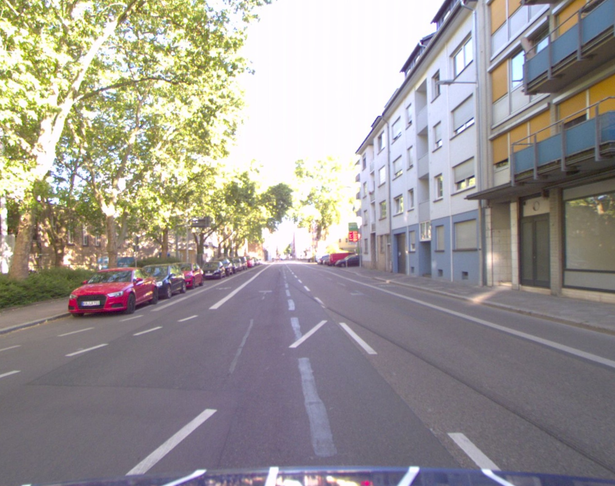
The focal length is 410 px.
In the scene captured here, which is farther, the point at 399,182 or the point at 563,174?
the point at 399,182

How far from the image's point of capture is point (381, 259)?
36899 millimetres

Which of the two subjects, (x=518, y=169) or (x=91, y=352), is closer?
(x=91, y=352)

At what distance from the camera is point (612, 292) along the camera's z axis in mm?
11627

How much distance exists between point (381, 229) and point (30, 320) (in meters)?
29.3

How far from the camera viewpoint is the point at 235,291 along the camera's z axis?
20264mm

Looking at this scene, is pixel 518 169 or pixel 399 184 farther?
pixel 399 184

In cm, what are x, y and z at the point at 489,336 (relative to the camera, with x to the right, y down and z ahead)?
(371, 193, 880)

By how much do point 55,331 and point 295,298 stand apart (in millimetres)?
8532

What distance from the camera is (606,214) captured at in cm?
1362

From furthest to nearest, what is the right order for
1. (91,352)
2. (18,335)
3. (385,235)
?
(385,235) → (18,335) → (91,352)

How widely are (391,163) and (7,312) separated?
27.4 metres

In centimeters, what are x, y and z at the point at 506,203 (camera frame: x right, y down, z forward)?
(761, -149, 1682)

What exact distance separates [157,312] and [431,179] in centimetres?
1747

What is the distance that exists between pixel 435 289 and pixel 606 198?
7.99 meters

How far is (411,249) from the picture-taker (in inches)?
1129

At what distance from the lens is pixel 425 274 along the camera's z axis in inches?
1052

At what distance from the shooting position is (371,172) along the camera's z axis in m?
40.8

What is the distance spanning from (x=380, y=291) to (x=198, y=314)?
9739mm

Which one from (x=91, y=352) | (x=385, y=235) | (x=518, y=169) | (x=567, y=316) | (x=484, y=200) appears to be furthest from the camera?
(x=385, y=235)

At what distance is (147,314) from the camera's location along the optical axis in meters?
12.7

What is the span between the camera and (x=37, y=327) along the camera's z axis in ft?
34.5

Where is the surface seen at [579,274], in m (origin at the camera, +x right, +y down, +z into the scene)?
(7.95, 0.95, 12.89)
